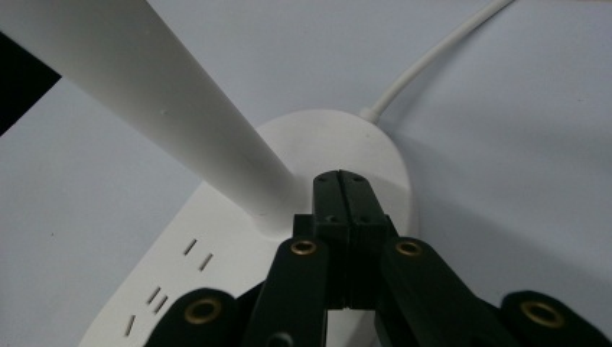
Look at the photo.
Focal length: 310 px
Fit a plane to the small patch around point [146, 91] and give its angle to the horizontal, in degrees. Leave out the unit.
86
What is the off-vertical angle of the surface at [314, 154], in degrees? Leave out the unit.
86
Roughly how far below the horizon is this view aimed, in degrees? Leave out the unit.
53
